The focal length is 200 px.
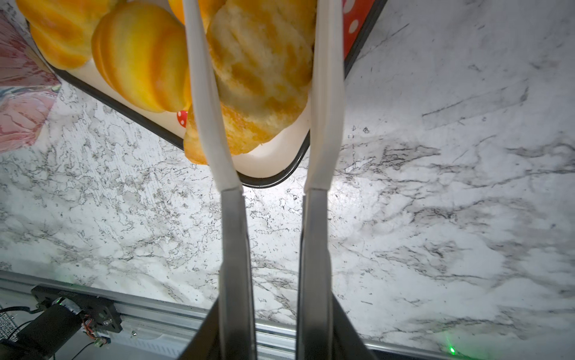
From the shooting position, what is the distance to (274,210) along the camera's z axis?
8.05 inches

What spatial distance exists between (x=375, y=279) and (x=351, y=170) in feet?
0.38

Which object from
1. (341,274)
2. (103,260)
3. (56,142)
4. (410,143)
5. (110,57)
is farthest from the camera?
(103,260)

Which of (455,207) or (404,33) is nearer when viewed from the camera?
(404,33)

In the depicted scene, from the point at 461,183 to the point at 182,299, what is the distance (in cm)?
35.7

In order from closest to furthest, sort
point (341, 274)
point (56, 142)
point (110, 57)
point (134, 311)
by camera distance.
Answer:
1. point (110, 57)
2. point (341, 274)
3. point (56, 142)
4. point (134, 311)

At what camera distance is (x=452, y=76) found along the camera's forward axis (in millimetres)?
134

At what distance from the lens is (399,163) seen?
0.526 feet

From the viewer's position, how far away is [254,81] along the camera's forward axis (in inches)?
3.59

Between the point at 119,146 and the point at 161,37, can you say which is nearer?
the point at 161,37

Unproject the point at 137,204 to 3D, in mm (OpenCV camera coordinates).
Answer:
(-174, 36, 248)

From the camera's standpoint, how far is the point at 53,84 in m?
0.21

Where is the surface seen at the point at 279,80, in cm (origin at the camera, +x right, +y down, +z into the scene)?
(0.0, -4.0, 9.3)

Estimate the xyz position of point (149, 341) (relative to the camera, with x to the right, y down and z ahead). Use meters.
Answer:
(-0.231, 0.284, 0.360)

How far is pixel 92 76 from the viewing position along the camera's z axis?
0.18 metres

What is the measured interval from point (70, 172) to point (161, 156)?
14.8 cm

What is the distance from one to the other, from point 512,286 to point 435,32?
0.681 feet

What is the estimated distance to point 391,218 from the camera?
17.8 centimetres

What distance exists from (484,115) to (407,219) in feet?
0.29

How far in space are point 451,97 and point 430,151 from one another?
0.121 feet

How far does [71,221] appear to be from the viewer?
0.966 ft

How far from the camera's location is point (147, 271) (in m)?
0.29

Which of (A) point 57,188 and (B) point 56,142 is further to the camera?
(A) point 57,188
